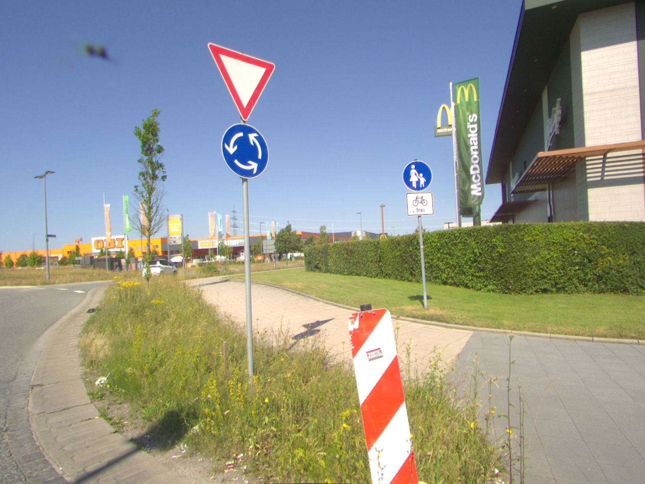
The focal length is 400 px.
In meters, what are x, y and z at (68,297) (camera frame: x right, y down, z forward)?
(-8.96, 1.87, 13.64)

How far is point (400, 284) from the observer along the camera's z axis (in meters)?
13.2

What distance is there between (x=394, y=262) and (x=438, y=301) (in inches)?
223

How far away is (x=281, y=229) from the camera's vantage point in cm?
4466

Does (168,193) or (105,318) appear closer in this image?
(105,318)

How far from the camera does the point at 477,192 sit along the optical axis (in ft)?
72.4

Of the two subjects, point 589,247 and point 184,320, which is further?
point 589,247

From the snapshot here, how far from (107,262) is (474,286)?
4619 centimetres

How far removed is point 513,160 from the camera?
36261 mm

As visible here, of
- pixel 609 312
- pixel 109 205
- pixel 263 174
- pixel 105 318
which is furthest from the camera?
pixel 109 205

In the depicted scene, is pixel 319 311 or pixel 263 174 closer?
pixel 263 174

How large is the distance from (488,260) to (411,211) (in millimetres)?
3656

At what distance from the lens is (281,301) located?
10557 mm

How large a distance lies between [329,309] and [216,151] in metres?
5.35

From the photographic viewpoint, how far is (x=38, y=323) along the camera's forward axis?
8.08 metres

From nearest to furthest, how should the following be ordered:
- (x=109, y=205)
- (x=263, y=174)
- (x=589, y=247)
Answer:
(x=263, y=174), (x=589, y=247), (x=109, y=205)

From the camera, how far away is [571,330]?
19.6 feet

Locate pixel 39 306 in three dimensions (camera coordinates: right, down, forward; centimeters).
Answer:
(-806, 176, 1098)

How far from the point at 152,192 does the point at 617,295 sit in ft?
45.5

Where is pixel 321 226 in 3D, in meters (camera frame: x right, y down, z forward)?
(-0.17, -2.16, 56.92)

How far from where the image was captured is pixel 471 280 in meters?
11.0

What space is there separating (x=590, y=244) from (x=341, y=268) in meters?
11.9

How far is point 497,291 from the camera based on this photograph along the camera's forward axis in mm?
10220
